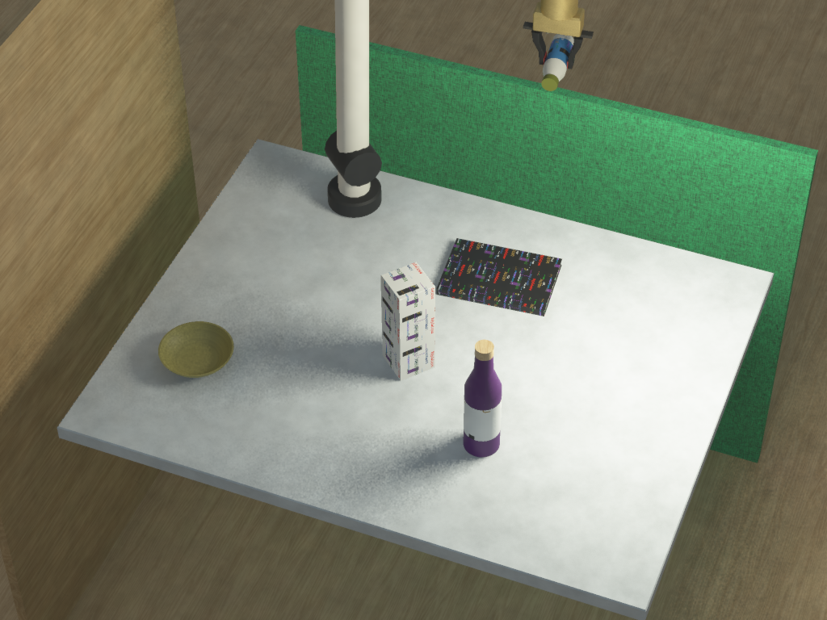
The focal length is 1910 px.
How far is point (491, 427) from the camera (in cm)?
306.7
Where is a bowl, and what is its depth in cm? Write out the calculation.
Location: (195, 349)
Endpoints: (158, 349), (232, 349)
Size in the image = 232 - 158 = 74 px
Physical size ≈ 12.6 cm
Distance = focal length × physical size / size in the image = 1910 × 12.6 / 74 = 325.2 cm
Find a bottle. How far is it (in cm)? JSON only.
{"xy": [556, 61], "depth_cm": 353.3}
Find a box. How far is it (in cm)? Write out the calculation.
Location: (408, 320)
Endpoints: (382, 322), (435, 321)
Size in the image = √((435 - 382)² + (322 - 321)²) = 53 px
Physical size ≈ 8.9 cm
Distance = focal length × physical size / size in the image = 1910 × 8.9 / 53 = 320.7 cm
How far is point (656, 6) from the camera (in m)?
5.226
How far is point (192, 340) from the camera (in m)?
3.292
